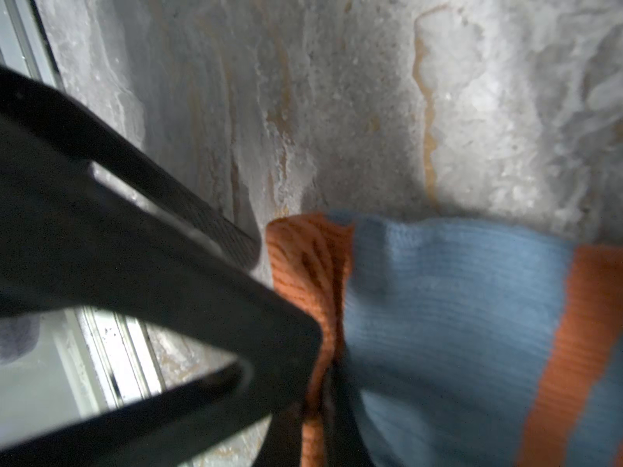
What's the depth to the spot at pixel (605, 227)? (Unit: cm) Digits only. 6.3
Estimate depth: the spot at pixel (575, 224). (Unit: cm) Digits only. 6.5
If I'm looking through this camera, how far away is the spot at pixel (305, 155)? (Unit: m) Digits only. 0.090
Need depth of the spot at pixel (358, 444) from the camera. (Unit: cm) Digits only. 6.2
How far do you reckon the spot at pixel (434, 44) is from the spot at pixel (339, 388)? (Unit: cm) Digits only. 9.6
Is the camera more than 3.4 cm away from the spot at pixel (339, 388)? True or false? True
